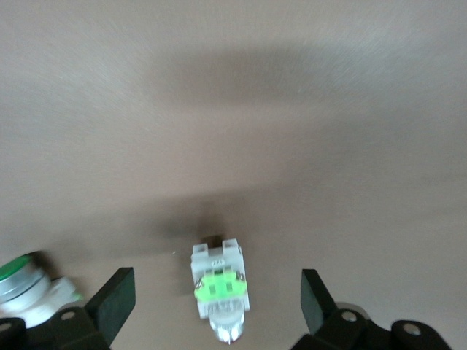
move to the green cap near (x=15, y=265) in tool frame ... Left by 14 cm, then up by 0 cm, then forward by 2 cm
